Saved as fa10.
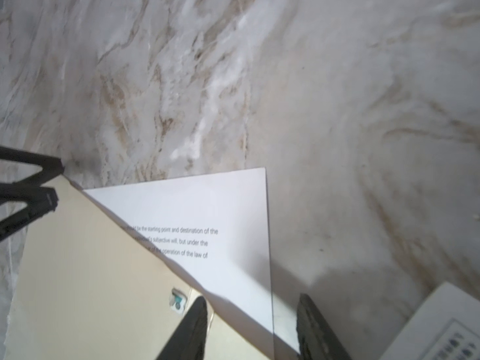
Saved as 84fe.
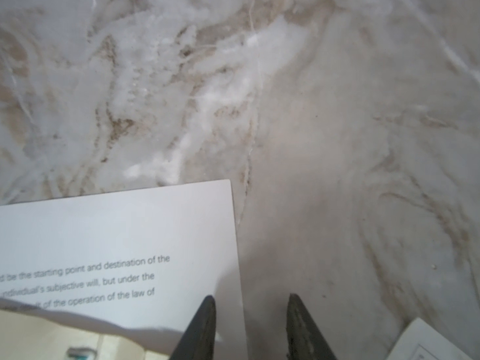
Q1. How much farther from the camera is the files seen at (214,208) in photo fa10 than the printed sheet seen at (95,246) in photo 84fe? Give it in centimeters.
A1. 2.5 cm.

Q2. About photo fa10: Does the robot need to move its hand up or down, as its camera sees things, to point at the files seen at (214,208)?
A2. Up.

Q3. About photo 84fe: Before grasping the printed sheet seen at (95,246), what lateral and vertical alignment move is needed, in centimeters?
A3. 7.0 cm left / 1.8 cm up.

